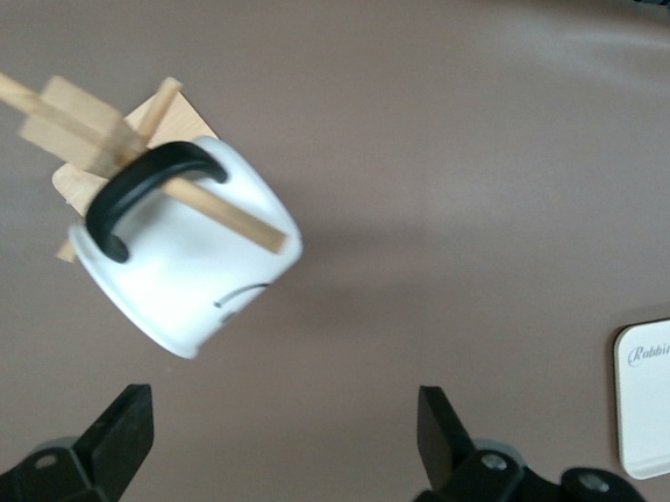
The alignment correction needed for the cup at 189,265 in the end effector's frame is 4.7 centimetres to the left and 4.7 centimetres up.
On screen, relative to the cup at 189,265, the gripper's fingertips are lower.
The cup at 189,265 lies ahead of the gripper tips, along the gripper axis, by 4.6 centimetres.
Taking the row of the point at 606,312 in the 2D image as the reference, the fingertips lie below it.
